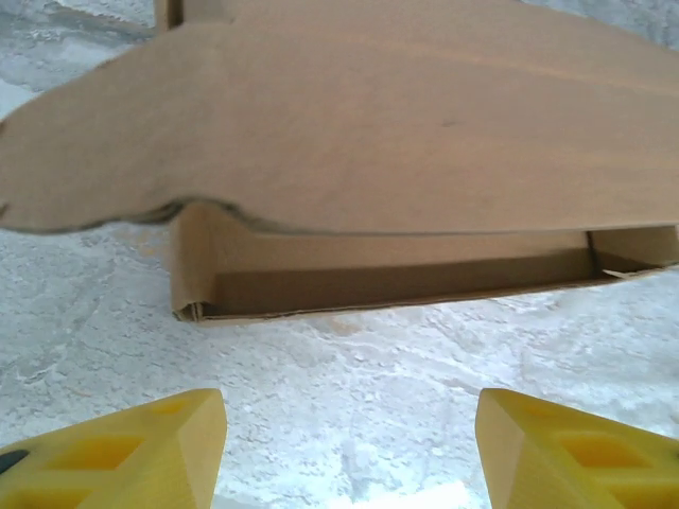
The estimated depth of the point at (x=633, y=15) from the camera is 0.396 m.
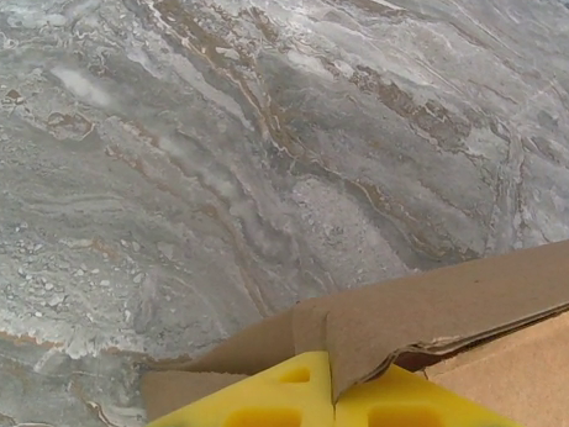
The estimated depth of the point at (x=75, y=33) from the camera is 0.287 m.
